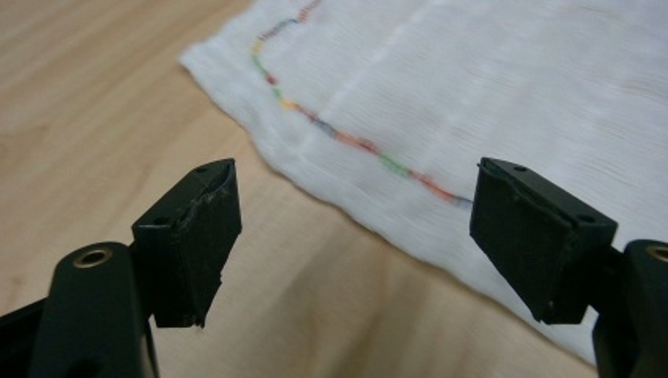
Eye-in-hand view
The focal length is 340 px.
The distance between the lens and pixel column 664, row 205 is 5.2 in.
Pixel column 256, row 88 sits 6.7 in from the camera.
Pixel column 457, row 197 has a depth from the camera of 5.4 in.
Relative to the camera, pixel column 654, row 172 sits at a depth of 5.4 in.
